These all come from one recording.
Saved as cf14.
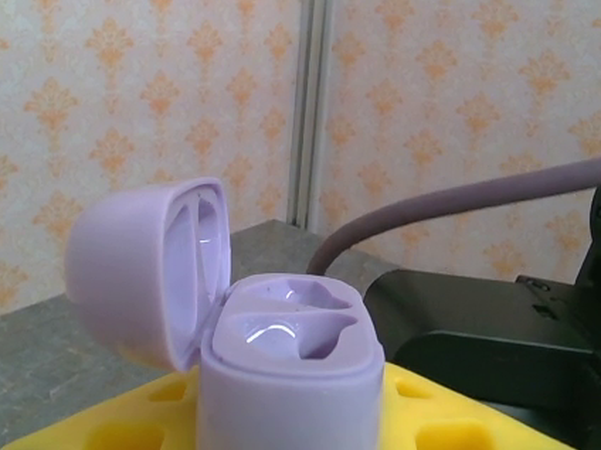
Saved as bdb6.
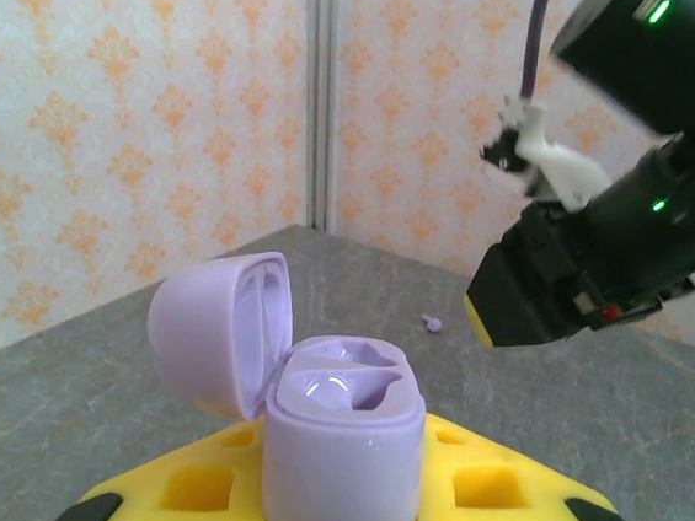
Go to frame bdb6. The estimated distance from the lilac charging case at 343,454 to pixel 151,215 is 621 millimeters.
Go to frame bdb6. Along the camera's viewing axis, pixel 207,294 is 63 millimeters out.
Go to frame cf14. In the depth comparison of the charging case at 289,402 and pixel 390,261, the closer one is the charging case at 289,402.
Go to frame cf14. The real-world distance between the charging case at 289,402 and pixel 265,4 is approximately 784 millimeters.
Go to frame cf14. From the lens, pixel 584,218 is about 686 millimeters away.
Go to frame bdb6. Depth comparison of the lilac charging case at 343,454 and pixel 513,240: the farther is pixel 513,240.
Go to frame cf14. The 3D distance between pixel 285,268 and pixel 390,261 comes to 201 millimeters.
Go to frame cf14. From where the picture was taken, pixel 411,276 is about 163 millimeters away.
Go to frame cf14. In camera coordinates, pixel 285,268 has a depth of 757 millimeters.
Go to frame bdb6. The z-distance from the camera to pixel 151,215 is 613 millimeters.
